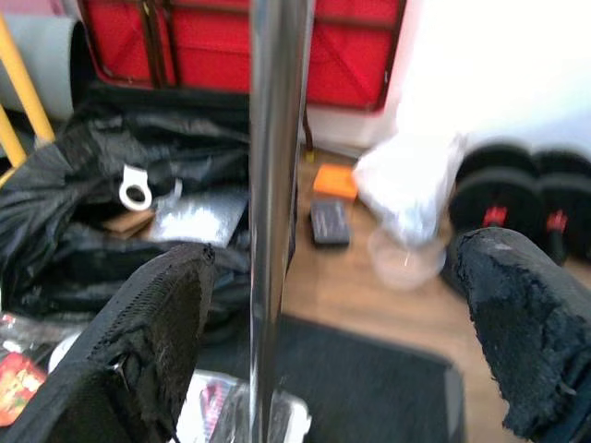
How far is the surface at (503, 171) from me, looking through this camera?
83.3 centimeters
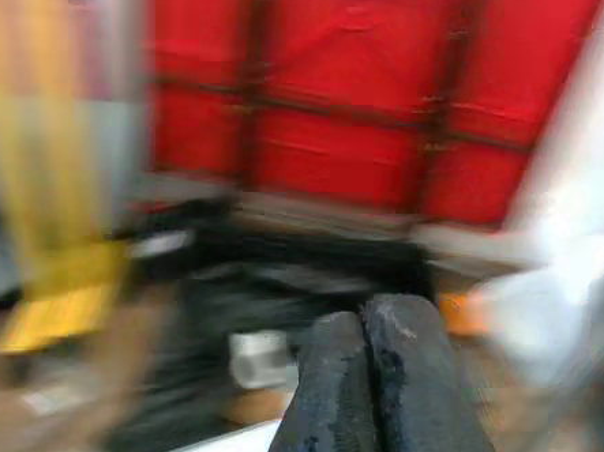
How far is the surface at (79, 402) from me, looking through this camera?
99.7 centimeters
